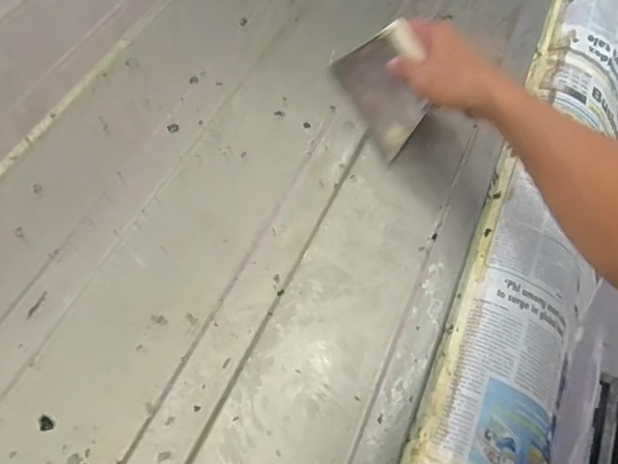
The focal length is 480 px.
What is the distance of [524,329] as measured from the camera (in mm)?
439

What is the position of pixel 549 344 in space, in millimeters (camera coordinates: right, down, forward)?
(231, 108, 451)

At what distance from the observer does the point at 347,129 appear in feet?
1.688

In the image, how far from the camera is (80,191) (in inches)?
19.31

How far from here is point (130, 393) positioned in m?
0.413

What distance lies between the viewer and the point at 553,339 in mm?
455

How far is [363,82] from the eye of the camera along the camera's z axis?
0.514 m

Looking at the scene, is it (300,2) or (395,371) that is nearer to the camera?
(395,371)

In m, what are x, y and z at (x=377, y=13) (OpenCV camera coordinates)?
(0.089, -0.285, 0.598)

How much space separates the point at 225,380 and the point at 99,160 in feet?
0.850

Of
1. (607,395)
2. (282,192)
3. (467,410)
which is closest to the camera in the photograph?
(467,410)

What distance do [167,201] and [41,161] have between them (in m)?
0.137

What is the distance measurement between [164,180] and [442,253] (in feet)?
0.941

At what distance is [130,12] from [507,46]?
0.475 m

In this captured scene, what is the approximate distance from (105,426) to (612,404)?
131.0 cm

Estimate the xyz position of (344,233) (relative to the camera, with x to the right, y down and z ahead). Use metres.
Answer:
(0.036, 0.001, 0.476)

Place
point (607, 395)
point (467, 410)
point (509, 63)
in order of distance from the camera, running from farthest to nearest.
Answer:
point (607, 395), point (509, 63), point (467, 410)

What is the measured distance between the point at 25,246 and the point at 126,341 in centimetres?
13.7

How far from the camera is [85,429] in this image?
1.322 feet

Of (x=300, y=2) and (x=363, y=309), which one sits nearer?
(x=363, y=309)

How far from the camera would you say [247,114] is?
525mm

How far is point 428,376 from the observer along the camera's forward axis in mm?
430
